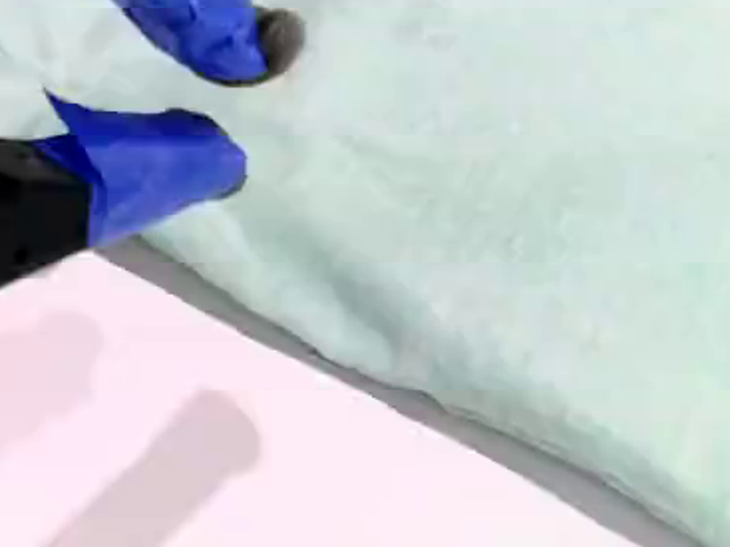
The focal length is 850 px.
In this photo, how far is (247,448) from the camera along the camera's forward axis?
0.467 ft

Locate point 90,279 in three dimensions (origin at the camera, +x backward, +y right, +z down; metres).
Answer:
(-0.168, -0.054, 0.001)

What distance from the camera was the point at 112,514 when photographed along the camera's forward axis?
0.14m

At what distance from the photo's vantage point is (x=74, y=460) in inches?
5.55

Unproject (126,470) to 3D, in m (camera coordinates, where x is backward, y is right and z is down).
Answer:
(-0.140, -0.038, 0.034)

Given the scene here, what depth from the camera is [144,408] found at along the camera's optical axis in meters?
0.15

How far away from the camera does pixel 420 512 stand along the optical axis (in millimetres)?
134

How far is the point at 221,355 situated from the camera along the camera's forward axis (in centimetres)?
15.4

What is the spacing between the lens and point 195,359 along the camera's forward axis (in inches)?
6.07

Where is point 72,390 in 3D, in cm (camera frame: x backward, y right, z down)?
(-14.9, -5.1, 2.2)

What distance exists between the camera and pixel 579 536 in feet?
0.43

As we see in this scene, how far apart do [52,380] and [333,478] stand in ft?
0.17

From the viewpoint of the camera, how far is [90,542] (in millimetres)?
133
